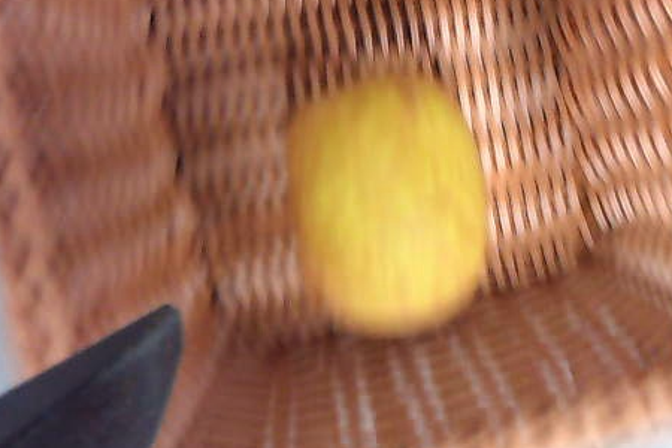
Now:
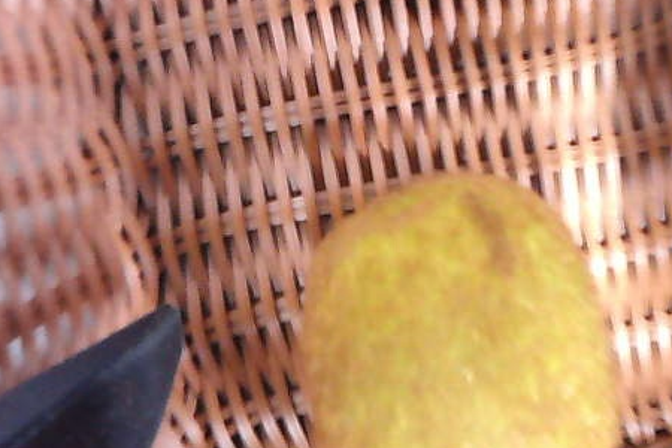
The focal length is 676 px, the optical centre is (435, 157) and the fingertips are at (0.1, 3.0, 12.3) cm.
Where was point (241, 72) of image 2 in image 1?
[237, 15]
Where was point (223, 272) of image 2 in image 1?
[222, 160]
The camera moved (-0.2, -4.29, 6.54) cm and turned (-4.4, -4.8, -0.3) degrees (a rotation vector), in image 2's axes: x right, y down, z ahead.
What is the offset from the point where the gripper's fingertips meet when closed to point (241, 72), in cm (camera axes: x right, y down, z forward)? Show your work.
In image 1: (237, 15)
Lens distortion: small
Corrected for the turn = (237, 15) rotated by (4.4, 4.8, 0.3) degrees = (295, -38)
Shift in y = -38 − 72 = -110 px
Pixels from centre = -38 − 157 = -195 px
Depth = (focal length × move down − pixels from centre × move ahead) / shift = (676 × (-4.29) − (-195) × 6.54) / (-110) = (-2900.04 − (-1275.3)) / (-110) = -1624.74 / (-110) = 14.8 cm
Right of the camera = (x − centre x) × depth / focal length = (241 − 435) × 14.8 / 676 = -4.2 cm
Down from the camera = (y − centre y) × depth / focal length = (72 − 157) × 14.8 / 676 = -1.9 cm
From the fingertips = (right, down, depth) − fingertips = (-4.2, -1.9, 14.8) − (0.1, 3.0, 12.3) = (-4.3, -4.9, 2.5) cm
Would the fingertips close on that exact spot? no
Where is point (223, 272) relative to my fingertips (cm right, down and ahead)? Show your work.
In image 1: (222, 160)
Lens distortion: small
Corrected for the turn = (222, 160) rotated by (4.4, 4.8, 0.3) degrees = (282, 108)
Shift in y = 108 − 272 = -164 px
Pixels from centre = 108 − 157 = -49 px
Depth = (focal length × move down − pixels from centre × move ahead) / shift = (676 × (-4.29) − (-49) × 6.54) / (-164) = (-2900.04 − (-320.46)) / (-164) = -2579.58 / (-164) = 15.7 cm
Right of the camera = (x − centre x) × depth / focal length = (223 − 435) × 15.7 / 676 = -4.9 cm
Down from the camera = (y − centre y) × depth / focal length = (272 − 157) × 15.7 / 676 = 2.7 cm
From the fingertips = (right, down, depth) − fingertips = (-4.9, 2.7, 15.7) − (0.1, 3.0, 12.3) = (-5.0, -0.3, 3.4) cm
Would the fingertips close on that exact spot? no
